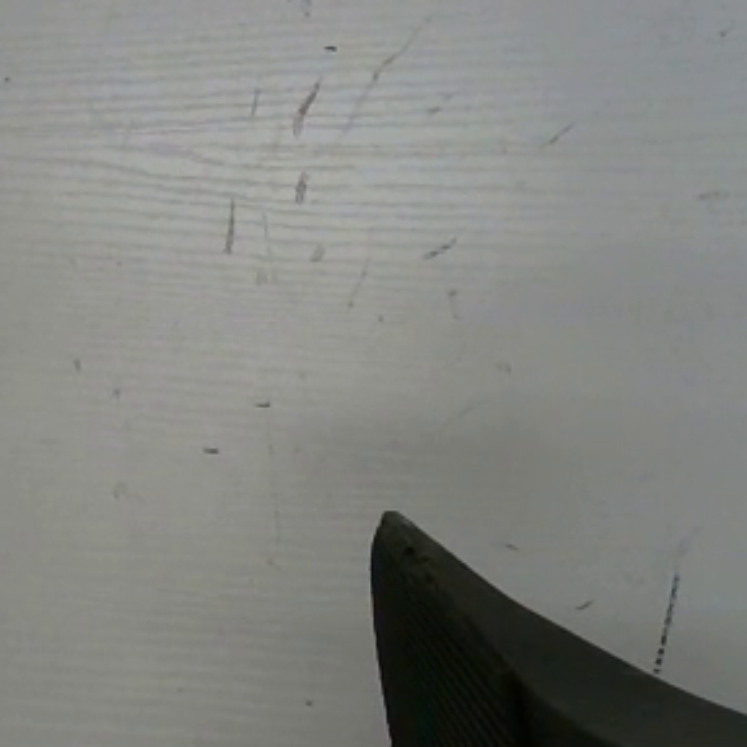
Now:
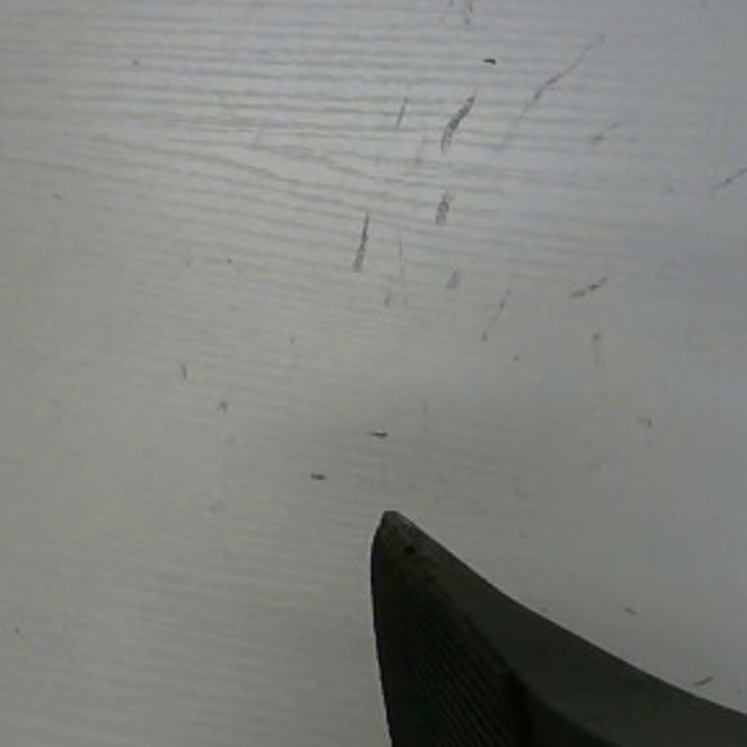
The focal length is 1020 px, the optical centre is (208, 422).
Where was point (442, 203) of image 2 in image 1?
[300, 183]
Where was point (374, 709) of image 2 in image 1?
[285, 667]
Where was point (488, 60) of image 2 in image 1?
[329, 48]
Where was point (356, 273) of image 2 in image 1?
[227, 256]
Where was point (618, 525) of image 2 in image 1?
[491, 467]
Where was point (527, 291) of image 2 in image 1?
[385, 257]
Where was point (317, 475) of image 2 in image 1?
[210, 450]
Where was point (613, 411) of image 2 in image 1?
[475, 360]
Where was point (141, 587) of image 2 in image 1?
[55, 575]
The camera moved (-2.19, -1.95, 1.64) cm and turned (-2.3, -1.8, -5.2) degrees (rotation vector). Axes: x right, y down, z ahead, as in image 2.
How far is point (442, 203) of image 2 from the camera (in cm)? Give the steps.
In image 1: (300, 183)
Lens distortion: small
With the camera's turn undone = (300, 183) rotated by (2.3, 1.8, 5.2) degrees = (357, 149)
Disparity in x = 357 - 442 = -85 px
Pixels from centre = 357 - 208 = 149 px
Depth = (focal length * move right - pixels from centre * move ahead) / disparity = (1020 * (-2.19) - 149 * 1.64) / (-85) = (-2233.8 - 244.36) / (-85) = -2478.16 / (-85) = 29.2 cm
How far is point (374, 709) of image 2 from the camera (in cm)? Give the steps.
In image 1: (285, 667)
Lens distortion: small
With the camera's turn undone = (285, 667) rotated by (2.3, 1.8, 5.2) degrees = (296, 632)
Disparity in x = 296 - 374 = -78 px
Pixels from centre = 296 - 208 = 88 px
Depth = (focal length * move right - pixels from centre * move ahead) / disparity = (1020 * (-2.19) - 88 * 1.64) / (-78) = (-2233.8 - 144.32) / (-78) = -2378.12 / (-78) = 30.5 cm
